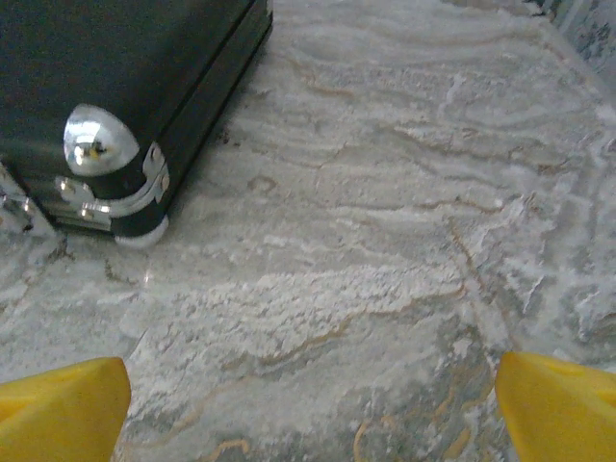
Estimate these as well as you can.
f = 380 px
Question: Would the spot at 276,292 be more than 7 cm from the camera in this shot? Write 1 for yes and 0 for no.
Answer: 1

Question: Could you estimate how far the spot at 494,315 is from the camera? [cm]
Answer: I'd estimate 16.0 cm.

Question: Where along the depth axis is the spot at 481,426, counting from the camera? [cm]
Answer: 13.4 cm.

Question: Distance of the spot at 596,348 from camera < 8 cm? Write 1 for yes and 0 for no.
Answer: 0

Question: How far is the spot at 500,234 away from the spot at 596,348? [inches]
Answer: Approximately 2.4 in.

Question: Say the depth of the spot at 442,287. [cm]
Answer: 16.6 cm, roughly.

